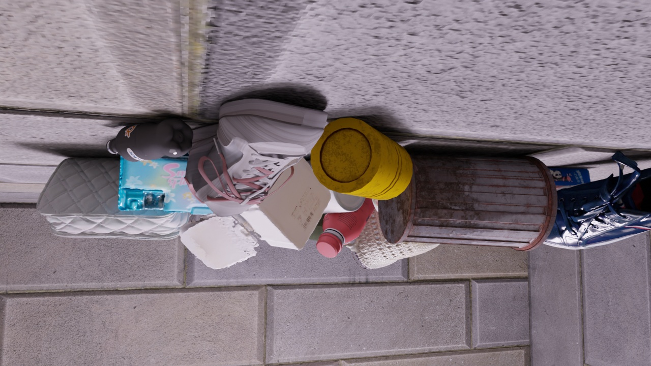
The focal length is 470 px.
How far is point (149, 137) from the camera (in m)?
0.435
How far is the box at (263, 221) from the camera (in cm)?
56.2
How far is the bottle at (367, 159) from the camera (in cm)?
49.6
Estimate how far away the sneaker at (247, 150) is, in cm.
43.6
